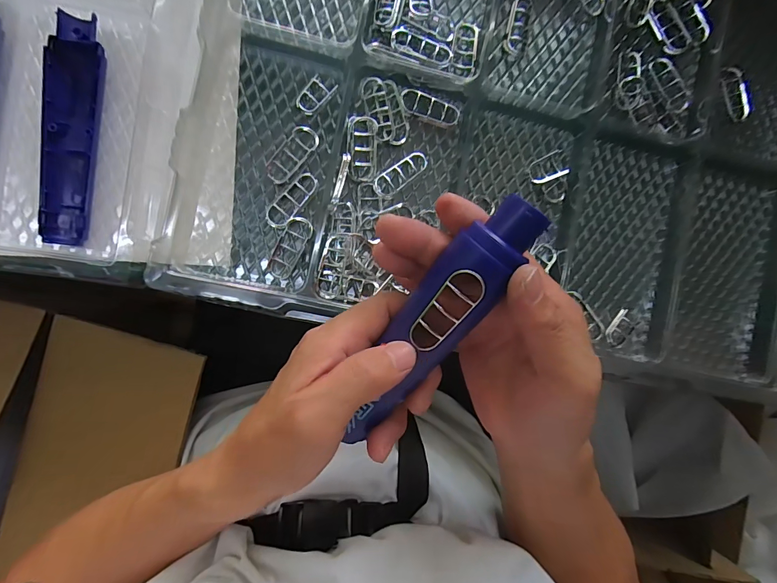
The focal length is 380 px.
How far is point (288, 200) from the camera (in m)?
0.312
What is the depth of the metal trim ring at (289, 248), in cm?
31.6
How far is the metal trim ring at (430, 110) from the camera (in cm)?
32.9
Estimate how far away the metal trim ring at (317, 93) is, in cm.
32.0
